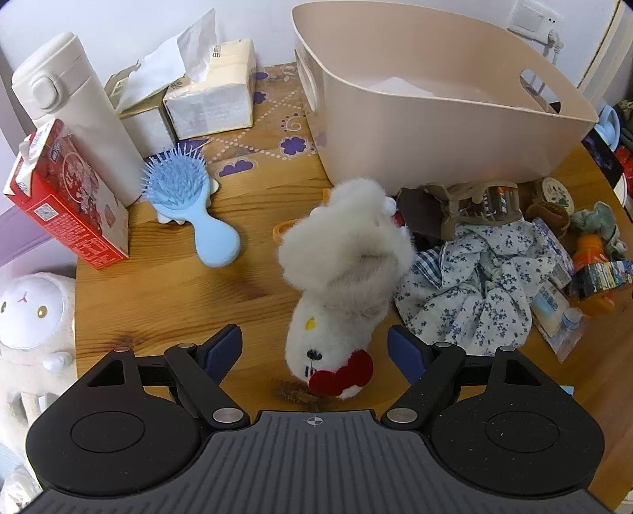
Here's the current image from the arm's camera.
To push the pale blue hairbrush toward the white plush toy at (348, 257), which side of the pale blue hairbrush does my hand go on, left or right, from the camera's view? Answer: left
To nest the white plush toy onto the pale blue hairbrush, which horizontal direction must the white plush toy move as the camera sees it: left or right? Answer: left
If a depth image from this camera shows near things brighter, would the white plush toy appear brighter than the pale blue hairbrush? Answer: yes
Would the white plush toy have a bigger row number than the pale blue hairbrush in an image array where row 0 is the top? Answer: yes
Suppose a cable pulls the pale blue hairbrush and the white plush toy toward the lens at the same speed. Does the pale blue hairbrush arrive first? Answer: no
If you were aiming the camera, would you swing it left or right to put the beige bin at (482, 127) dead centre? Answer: right
